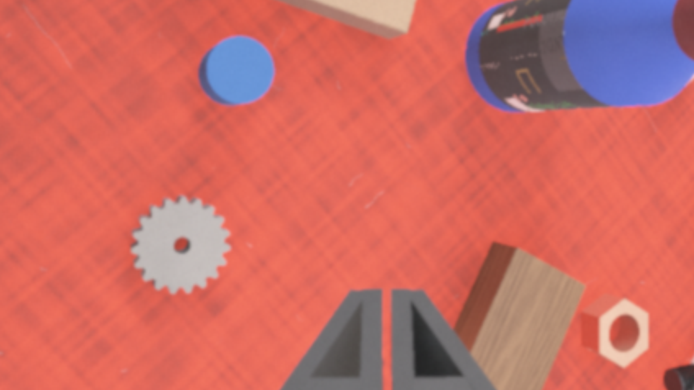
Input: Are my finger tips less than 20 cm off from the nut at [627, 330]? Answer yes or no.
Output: No.
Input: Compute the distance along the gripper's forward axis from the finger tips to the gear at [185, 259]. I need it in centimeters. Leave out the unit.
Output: 17.3
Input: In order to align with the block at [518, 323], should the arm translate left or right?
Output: right
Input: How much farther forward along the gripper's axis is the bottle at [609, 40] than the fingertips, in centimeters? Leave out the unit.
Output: 19.7
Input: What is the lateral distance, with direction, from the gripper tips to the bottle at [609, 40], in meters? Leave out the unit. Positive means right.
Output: +0.088
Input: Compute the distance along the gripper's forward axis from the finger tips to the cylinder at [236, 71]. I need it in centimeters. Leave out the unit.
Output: 21.8
